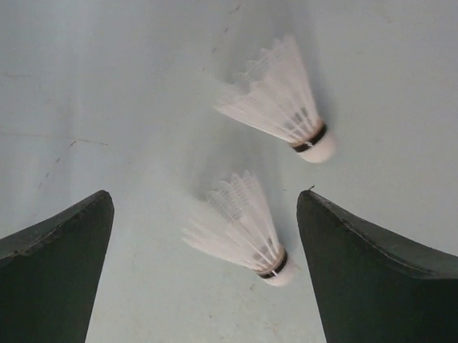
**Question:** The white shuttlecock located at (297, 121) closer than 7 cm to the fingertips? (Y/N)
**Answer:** N.

